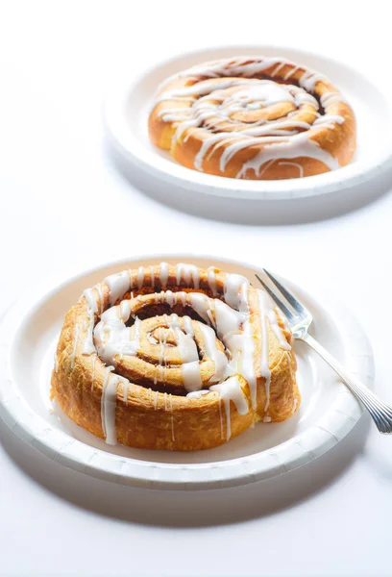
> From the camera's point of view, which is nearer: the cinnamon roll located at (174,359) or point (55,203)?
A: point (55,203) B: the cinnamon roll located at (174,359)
B
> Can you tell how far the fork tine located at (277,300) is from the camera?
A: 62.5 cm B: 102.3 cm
A
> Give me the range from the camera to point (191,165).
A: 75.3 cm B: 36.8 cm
A
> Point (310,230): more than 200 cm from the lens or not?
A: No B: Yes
A
